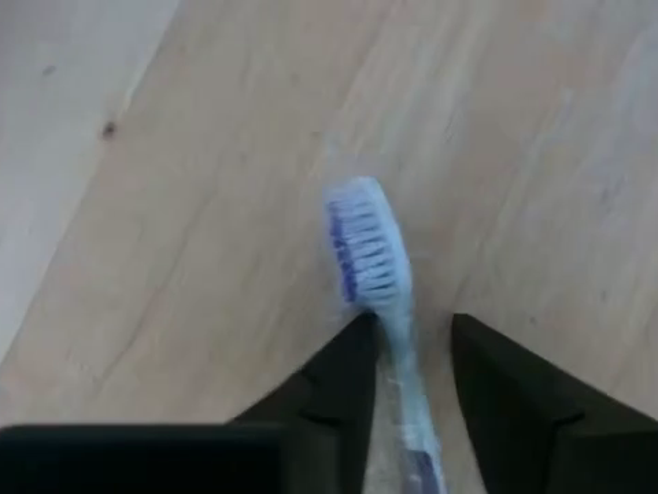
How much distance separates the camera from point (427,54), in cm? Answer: around 10.1 cm
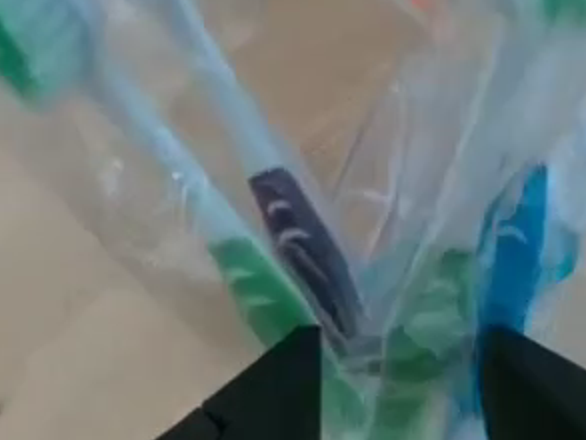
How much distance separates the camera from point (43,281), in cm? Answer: around 22.3 cm
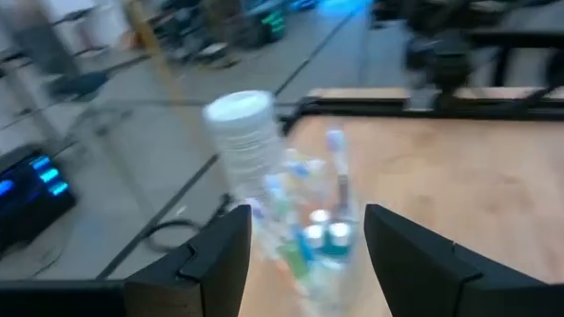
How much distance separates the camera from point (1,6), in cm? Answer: around 264.3 cm
